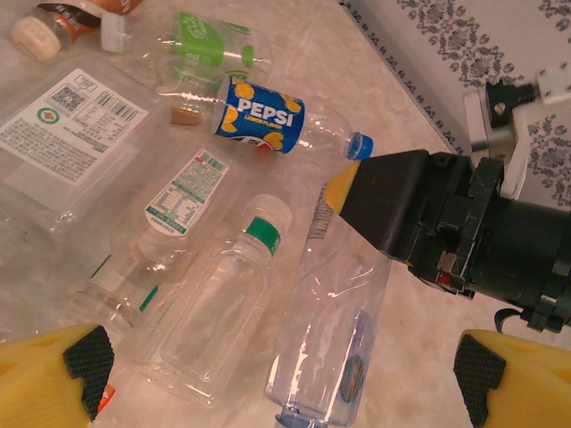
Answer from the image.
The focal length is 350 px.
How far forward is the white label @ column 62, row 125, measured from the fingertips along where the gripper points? It's 17.1 cm.
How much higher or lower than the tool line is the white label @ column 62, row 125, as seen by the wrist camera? Around 2.4 cm up, I think.
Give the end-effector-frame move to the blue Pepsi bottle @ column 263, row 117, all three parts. The move is 1.7 cm left, 1.3 cm up and 25.9 cm forward.
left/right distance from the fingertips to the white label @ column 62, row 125 Roughly 15.0 cm left.
